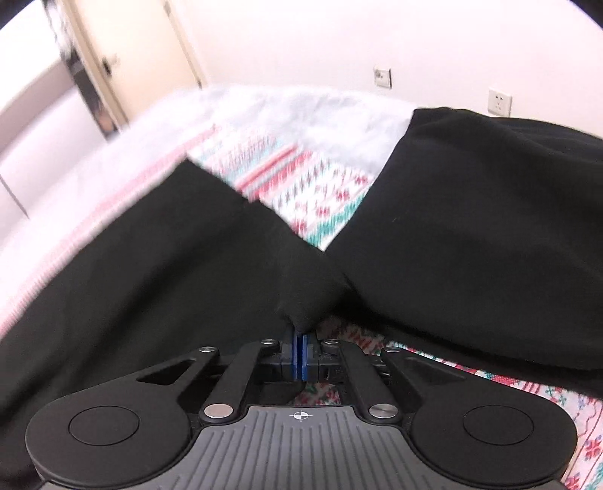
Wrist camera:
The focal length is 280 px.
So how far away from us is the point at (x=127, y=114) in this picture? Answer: About 173.9 centimeters from the camera.
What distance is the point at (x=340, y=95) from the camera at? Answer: About 43.7 centimeters from the camera.
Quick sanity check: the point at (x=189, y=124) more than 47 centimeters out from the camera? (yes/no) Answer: yes
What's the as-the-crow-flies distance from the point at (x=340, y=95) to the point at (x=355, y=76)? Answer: About 88.2 centimeters, straight-line.
